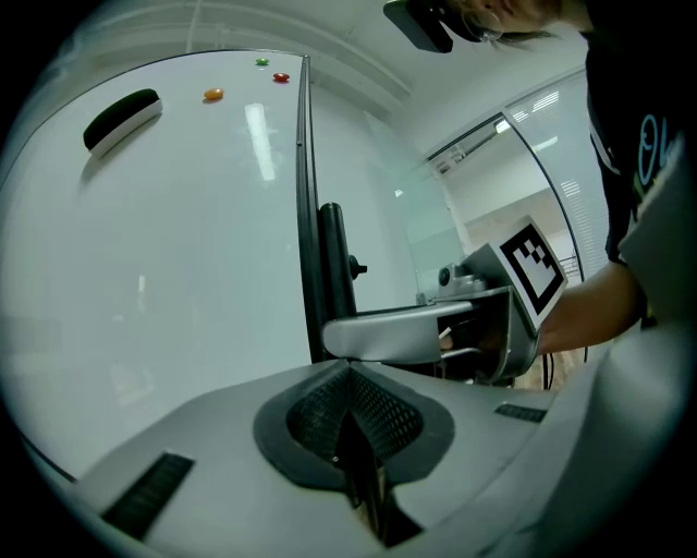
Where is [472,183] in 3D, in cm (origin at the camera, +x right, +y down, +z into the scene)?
(204.0, -156.7, 208.7)

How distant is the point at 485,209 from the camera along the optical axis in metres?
2.004

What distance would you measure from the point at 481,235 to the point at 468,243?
0.307 meters

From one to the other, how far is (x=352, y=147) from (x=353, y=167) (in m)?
0.254

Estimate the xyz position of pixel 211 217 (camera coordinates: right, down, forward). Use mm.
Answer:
(-419, -190, 403)

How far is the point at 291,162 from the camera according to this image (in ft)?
1.373

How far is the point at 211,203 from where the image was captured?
404 millimetres

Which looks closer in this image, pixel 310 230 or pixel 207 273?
pixel 310 230

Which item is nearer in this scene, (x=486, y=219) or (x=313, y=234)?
(x=313, y=234)

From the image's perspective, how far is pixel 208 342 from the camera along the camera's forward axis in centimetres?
40.1

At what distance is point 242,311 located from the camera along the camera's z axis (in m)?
0.454

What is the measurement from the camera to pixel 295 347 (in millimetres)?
545

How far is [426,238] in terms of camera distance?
752 mm

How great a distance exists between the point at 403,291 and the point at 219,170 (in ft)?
3.484

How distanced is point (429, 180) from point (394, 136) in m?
0.416

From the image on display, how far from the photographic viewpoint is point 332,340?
0.361 feet

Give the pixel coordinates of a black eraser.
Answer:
(122, 118)

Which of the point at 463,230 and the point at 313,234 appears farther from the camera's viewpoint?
the point at 463,230
